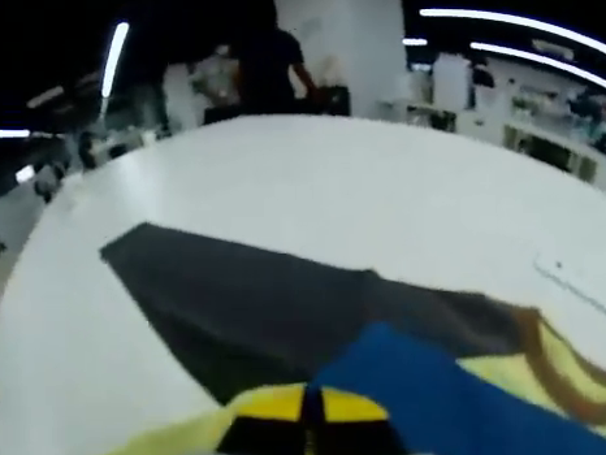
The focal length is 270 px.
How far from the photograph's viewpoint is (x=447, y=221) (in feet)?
0.937

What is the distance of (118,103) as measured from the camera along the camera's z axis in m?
3.800

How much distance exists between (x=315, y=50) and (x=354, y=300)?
2877 millimetres

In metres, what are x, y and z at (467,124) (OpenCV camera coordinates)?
(1.272, -0.852, 1.754)

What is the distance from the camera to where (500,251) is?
22.8cm

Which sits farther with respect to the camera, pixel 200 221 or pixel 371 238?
pixel 200 221

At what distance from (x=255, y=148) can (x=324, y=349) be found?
23.85 inches

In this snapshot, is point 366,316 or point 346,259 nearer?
point 366,316

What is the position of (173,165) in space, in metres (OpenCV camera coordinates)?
(-0.343, -0.172, 0.658)

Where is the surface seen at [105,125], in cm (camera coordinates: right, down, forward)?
(-352.8, -197.4, 374.4)

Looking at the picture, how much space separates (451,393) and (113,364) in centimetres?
23.0

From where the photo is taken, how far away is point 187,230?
1.043 ft

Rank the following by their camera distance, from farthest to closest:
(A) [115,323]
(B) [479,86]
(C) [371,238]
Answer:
(B) [479,86], (C) [371,238], (A) [115,323]

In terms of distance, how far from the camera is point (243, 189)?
1.383 feet

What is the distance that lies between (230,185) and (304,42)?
9.024ft

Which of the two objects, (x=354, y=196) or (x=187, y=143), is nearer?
(x=354, y=196)

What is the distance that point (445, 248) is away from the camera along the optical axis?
0.786ft

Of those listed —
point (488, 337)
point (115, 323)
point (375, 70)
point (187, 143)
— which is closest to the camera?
point (488, 337)

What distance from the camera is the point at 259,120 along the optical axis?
129.0cm

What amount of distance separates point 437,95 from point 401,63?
119.1 cm

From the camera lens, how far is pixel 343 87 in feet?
7.645

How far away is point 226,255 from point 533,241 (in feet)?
1.145

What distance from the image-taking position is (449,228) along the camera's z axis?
0.898 ft
